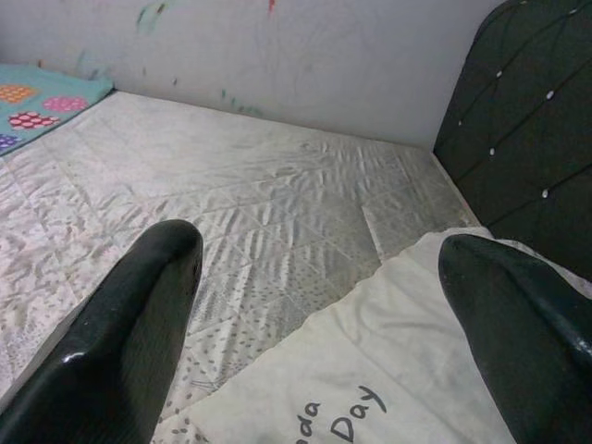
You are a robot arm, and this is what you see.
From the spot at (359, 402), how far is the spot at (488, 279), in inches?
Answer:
About 13in, straight-line.
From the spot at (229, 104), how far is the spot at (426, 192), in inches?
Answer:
About 32in, straight-line.
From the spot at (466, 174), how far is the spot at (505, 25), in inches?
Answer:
About 17in, straight-line.
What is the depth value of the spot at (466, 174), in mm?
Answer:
Somewhere near 1139mm.
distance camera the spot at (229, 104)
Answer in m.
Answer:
The camera is 1.43m from the spot at (229, 104).
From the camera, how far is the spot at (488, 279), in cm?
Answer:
Close to 8cm.
